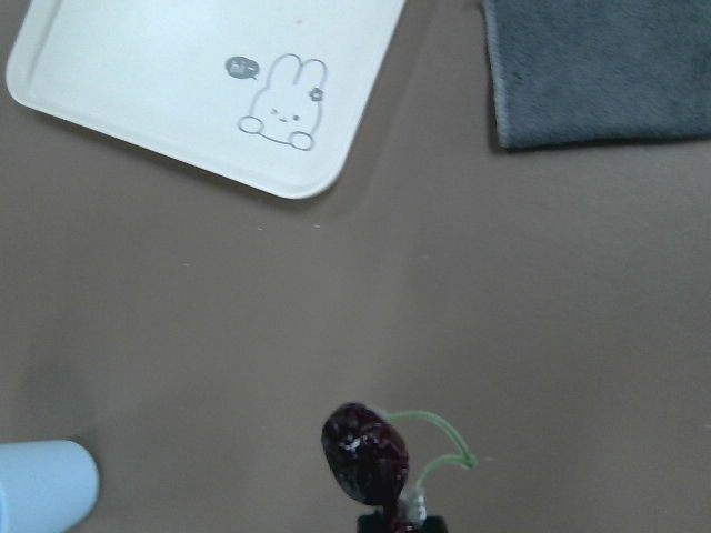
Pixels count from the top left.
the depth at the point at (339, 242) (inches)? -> 13.2in
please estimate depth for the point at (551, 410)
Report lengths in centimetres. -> 28.8cm
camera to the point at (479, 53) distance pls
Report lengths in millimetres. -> 326mm
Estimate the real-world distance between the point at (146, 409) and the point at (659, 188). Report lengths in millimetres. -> 354mm
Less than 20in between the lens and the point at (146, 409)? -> yes
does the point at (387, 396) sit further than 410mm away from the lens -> no
